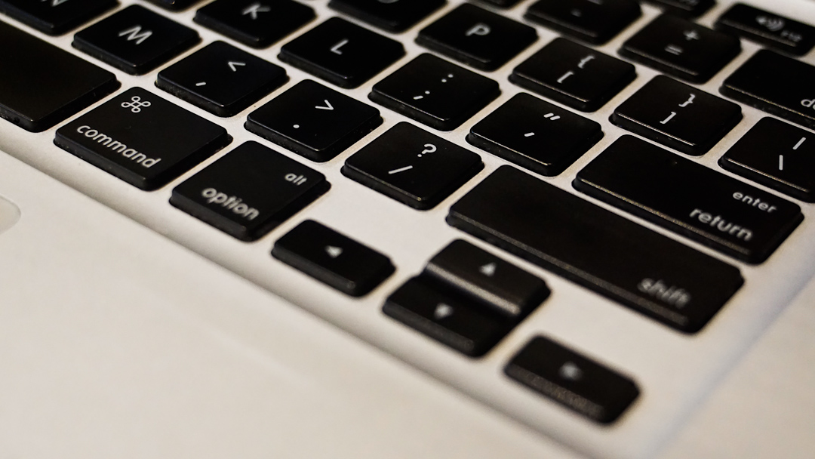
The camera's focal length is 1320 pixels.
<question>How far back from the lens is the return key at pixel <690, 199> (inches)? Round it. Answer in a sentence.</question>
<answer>The camera is 7 in from the return key at pixel <690, 199>.</answer>
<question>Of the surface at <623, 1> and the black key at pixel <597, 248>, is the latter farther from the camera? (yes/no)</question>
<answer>no</answer>
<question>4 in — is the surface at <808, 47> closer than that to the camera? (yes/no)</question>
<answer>no</answer>
